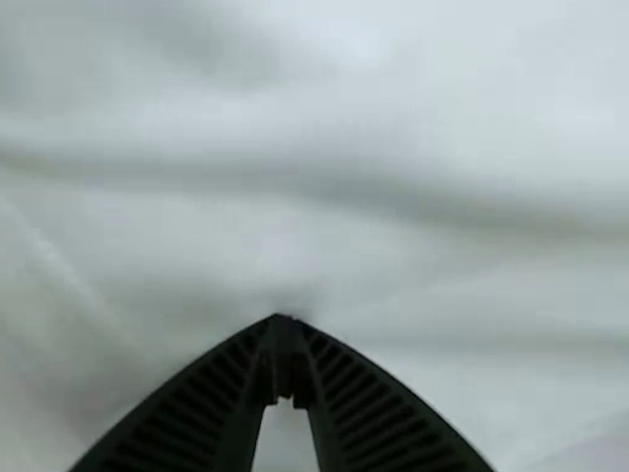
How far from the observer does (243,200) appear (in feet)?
0.466

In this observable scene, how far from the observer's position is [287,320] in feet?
0.453

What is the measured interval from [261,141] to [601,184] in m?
0.081

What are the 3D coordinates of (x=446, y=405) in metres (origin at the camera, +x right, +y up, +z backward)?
(0.039, -0.050, -0.162)

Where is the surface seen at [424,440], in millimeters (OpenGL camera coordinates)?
(19, -36, -97)

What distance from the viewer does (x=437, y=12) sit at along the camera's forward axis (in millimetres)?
128

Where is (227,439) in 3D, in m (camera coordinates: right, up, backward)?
(-0.016, -0.037, -0.099)

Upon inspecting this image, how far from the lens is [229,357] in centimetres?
12.2

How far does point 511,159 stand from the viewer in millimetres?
132

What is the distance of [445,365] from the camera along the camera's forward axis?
159 millimetres

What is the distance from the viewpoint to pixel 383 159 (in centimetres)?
13.1

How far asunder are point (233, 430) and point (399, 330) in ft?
0.220

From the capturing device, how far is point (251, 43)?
125mm

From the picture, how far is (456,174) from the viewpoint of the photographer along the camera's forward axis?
0.132 m

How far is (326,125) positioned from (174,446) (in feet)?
0.247

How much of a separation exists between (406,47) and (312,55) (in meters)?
0.022

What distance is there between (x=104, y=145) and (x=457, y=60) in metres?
0.084

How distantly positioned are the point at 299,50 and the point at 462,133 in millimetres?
42
